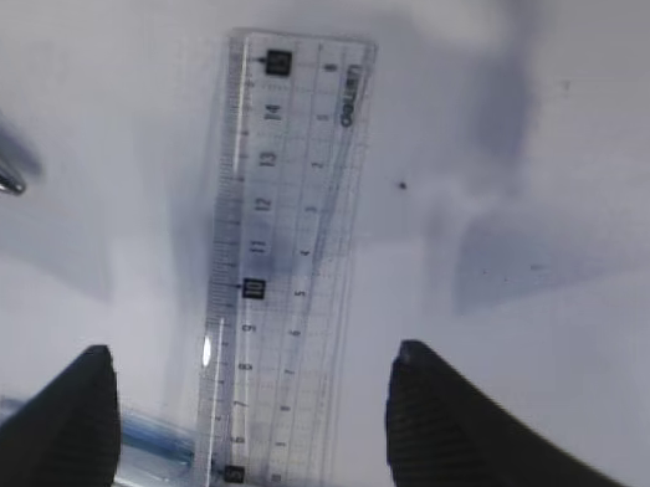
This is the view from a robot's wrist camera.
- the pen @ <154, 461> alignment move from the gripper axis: left by 2.4 cm and down by 4.6 cm
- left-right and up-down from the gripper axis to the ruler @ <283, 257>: right by 0.9 cm and up by 1.0 cm
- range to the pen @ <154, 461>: 15.8 cm
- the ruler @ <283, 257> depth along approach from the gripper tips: 2.5 cm
